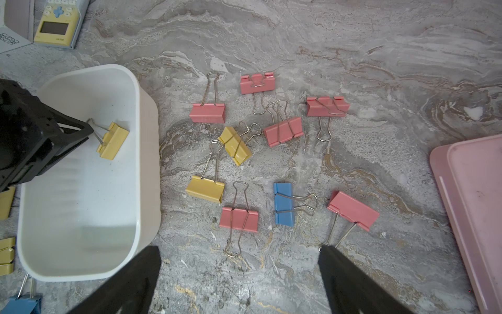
Prompt: Estimate the vertical offset, in the gripper frame, from the end-effector axis to the pink binder clip at [206, 112]. (in millimetres)
Response: 23 mm up

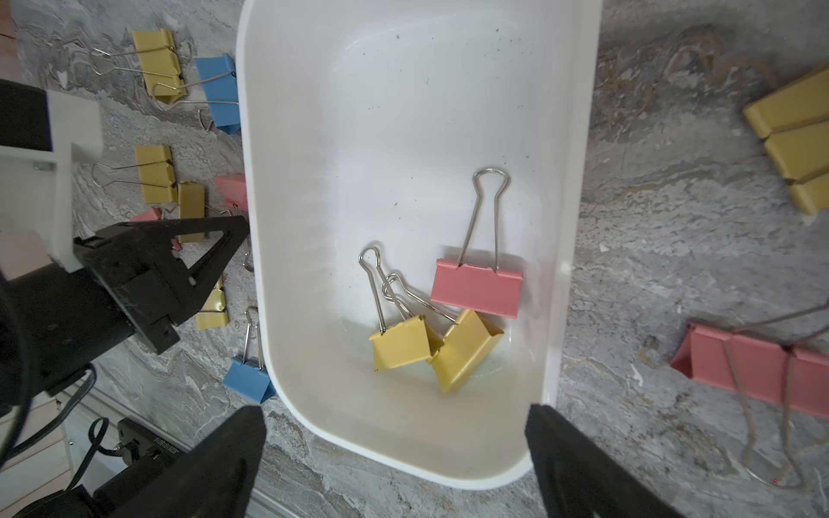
Prompt: Estimate the vertical offset, in the gripper frame, from the end-effector axis to the blue clip at [214, 67]. (in millimetres)
Response: 109 mm up

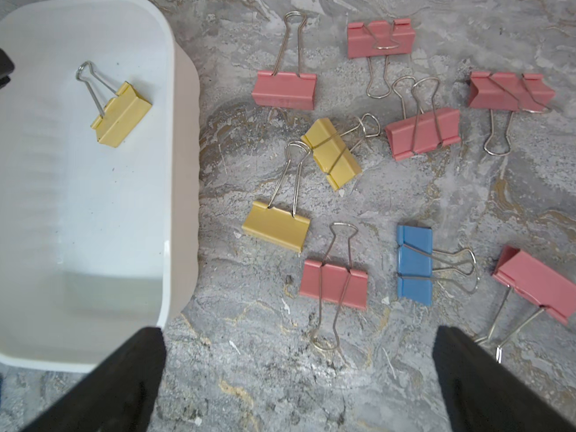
Prompt: Estimate the vertical offset, in the gripper frame, from the end-effector axis to the pink binder clip at [281, 88]. (in millimetres)
Response: 37 mm up

